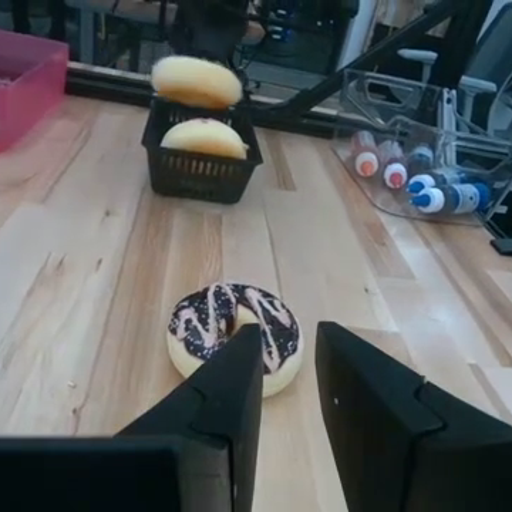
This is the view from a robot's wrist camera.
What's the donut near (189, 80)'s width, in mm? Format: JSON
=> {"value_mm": 44}
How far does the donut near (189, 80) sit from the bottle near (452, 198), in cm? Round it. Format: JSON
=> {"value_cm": 32}
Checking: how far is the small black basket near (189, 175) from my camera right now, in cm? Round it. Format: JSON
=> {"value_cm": 44}
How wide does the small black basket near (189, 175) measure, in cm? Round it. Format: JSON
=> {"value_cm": 11}
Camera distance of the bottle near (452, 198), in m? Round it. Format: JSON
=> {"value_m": 0.53}
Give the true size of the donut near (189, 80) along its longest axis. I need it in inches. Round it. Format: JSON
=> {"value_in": 3}
